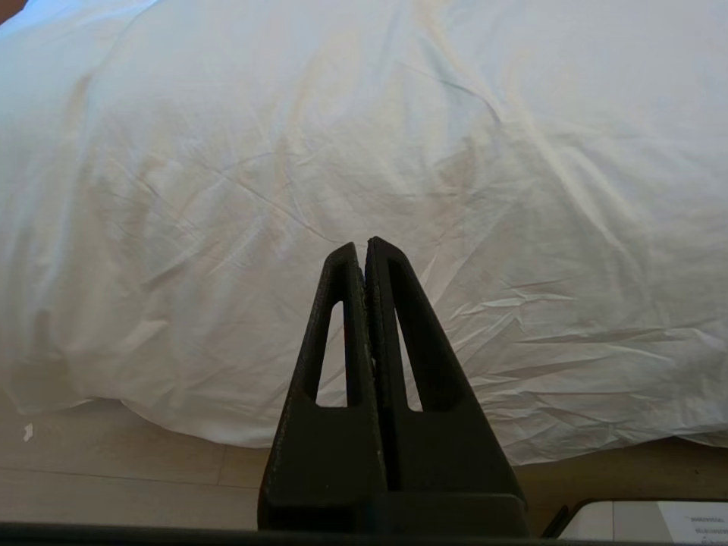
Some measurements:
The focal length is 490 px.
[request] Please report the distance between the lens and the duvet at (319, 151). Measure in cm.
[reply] 41.0 cm, roughly.
